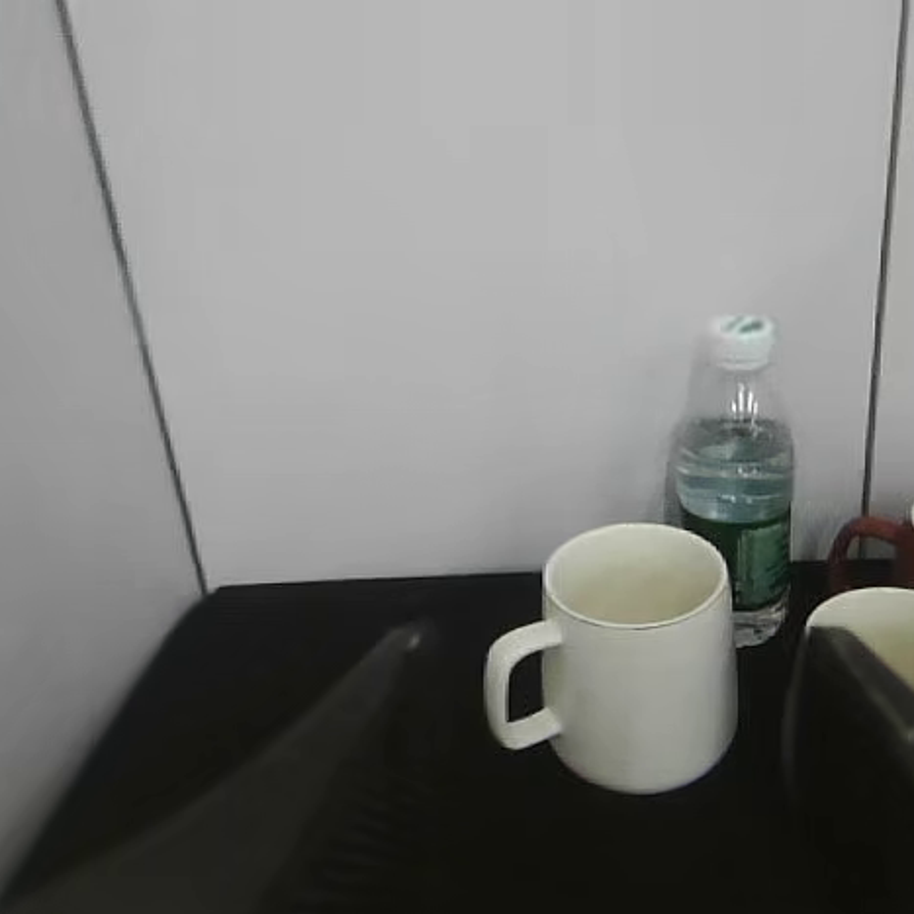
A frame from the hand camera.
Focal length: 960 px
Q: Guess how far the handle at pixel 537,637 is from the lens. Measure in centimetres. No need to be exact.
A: About 40 centimetres
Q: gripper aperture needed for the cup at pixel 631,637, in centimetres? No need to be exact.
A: About 10 centimetres
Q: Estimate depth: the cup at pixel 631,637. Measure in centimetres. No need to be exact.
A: About 38 centimetres
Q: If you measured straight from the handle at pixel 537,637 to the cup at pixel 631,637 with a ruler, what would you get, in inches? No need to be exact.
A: About 2 inches
